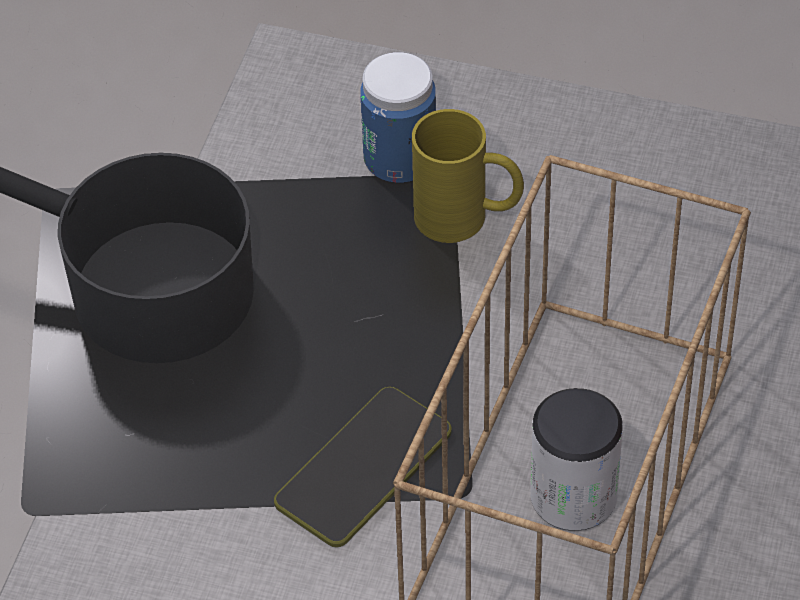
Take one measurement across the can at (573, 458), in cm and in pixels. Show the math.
True size ≈ 7.2 cm
Edges: (531, 458), (619, 460)
Apparent size = √((619 − 531)² + (460 − 458)²) = 88 px
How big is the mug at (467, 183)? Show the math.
True size ≈ 12.0 cm
Edges: (466, 112), (469, 237)
Apparent size = √((469 − 466)² + (237 − 112)²) = 125 px
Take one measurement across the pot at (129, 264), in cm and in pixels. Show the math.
True size ≈ 18.5 cm
Edges: (120, 160), (139, 361)
Apparent size = √((139 − 120)² + (361 − 160)²) = 202 px
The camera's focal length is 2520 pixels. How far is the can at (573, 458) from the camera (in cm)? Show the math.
Depth = focal length × true size ÷ apparent size = 2520 × 7.2 ÷ 88 = 206.2 cm
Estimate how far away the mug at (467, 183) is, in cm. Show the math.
Depth = focal length × true size ÷ apparent size = 2520 × 12.0 ÷ 125 = 241.9 cm
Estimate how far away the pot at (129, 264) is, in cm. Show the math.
Depth = focal length × true size ÷ apparent size = 2520 × 18.5 ÷ 202 = 230.8 cm
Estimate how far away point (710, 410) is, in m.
2.199
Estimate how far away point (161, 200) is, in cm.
232.6
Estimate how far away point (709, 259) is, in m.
2.313
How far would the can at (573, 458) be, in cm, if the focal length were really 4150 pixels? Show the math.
Depth = focal length × true size ÷ apparent size = 4150 × 7.2 ÷ 88 = 339.5 cm
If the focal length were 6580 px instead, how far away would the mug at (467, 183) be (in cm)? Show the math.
Depth = focal length × true size ÷ apparent size = 6580 × 12.0 ÷ 125 = 631.7 cm
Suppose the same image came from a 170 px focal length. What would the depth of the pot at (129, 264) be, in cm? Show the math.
Depth = focal length × true size ÷ apparent size = 170 × 18.5 ÷ 202 = 15.6 cm
